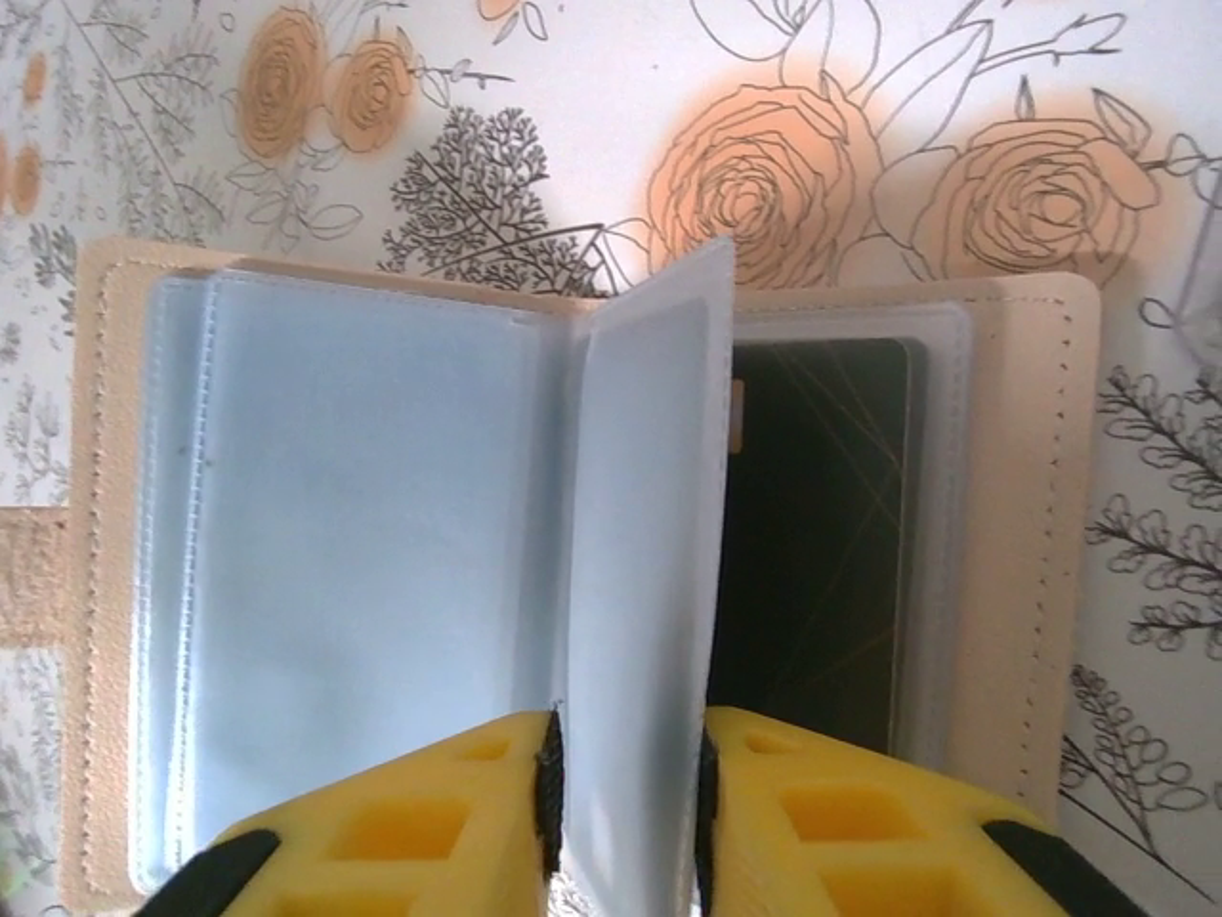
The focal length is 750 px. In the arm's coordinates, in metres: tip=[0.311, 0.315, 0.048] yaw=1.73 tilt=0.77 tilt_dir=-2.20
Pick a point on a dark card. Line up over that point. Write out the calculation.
Dark card: pixel (821, 535)
Going straight down, the gripper lands at: (633, 738)
Offset right in the picture ~ 0.017 m
Offset up in the picture ~ 0.025 m
Picture right, in the arm's axes = (cos(yaw), sin(yaw)) = (cos(1.73), sin(1.73)) = (-0.159, 0.987)
Picture up, in the arm's axes = (-sin(yaw), cos(yaw)) = (-0.987, -0.159)
Move = offset right * picture right + offset up * picture up = 0.017 * (-0.159, 0.987) + 0.025 * (-0.987, -0.159) = (-0.027, 0.013) m
Goal = tip + move = (0.311, 0.315) + (-0.027, 0.013) = (0.284, 0.328) m
Length of the move = sqrt((-0.027)**2 + 0.013**2) = 0.030 m
Lined up before moving (within 0.02 m)? 0.030 >= 0.02, so no
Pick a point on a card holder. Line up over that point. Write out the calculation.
Card holder: pixel (1070, 478)
Going straight down, the gripper lands at: (633, 738)
Offset right in the picture ~ 0.049 m
Offset up in the picture ~ 0.032 m
Picture right, in the arm's axes = (cos(yaw), sin(yaw)) = (cos(1.73), sin(1.73)) = (-0.159, 0.987)
Picture up, in the arm's axes = (-sin(yaw), cos(yaw)) = (-0.987, -0.159)
Move = offset right * picture right + offset up * picture up = 0.049 * (-0.159, 0.987) + 0.032 * (-0.987, -0.159) = (-0.039, 0.043) m
Goal = tip + move = (0.311, 0.315) + (-0.039, 0.043) = (0.272, 0.358) m
Length of the move = sqrt((-0.039)**2 + 0.043**2) = 0.058 m
Lined up before moving (within 0.02 m)? 0.058 >= 0.02, so no
